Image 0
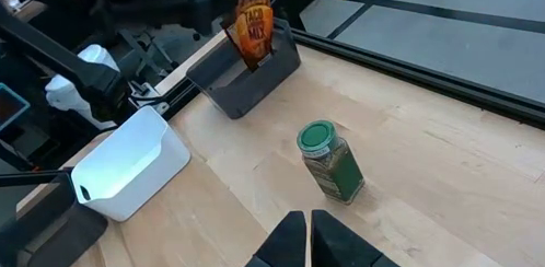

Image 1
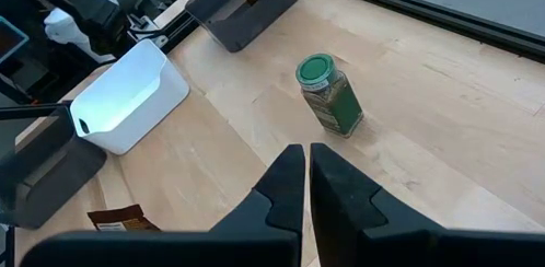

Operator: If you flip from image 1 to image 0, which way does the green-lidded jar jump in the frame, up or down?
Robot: down
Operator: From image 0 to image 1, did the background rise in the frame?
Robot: yes
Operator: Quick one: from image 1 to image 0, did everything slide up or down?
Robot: down
